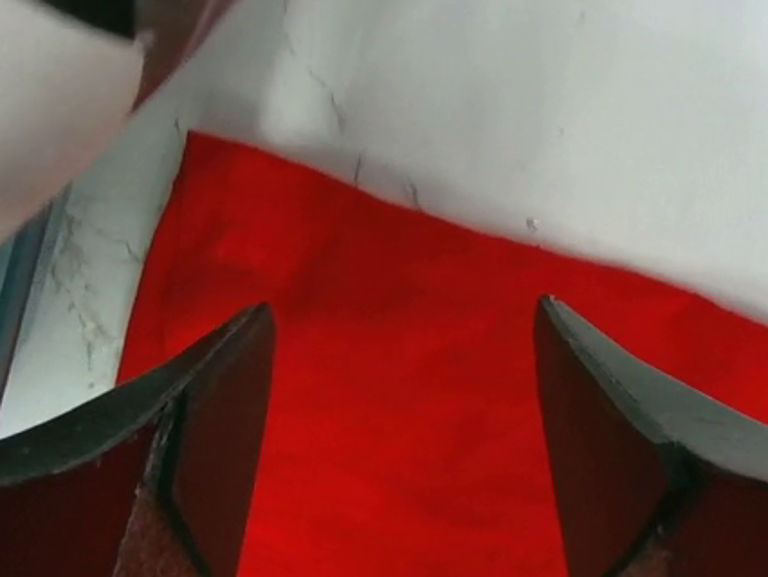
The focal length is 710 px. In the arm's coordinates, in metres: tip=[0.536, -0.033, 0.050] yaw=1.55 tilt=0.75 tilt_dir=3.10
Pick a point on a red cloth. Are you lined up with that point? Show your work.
Red cloth: at (404, 545)
Where the gripper would land if lowered vertically: (399, 291)
Gap right in the picture ≈ 0.001 m
Gap up in the picture ≈ -0.072 m
Picture right, in the arm's axes = (cos(yaw), sin(yaw)) = (cos(1.55), sin(1.55)) = (0.021, 1.000)
Picture up, in the arm's axes = (-sin(yaw), cos(yaw)) = (-1.000, 0.021)
Move = gap right * picture right + gap up * picture up = 0.001 * (0.021, 1.000) + (-0.072) * (-1.000, 0.021) = (0.072, -0.001) m
New position = tip + move = (0.536, -0.033) + (0.072, -0.001) = (0.608, -0.034) m
Distance to move = sqrt(0.072^2 + (-0.001)^2) = 0.072 m
Lined up (within 0.02 m)? 0.072 >= 0.02, so no
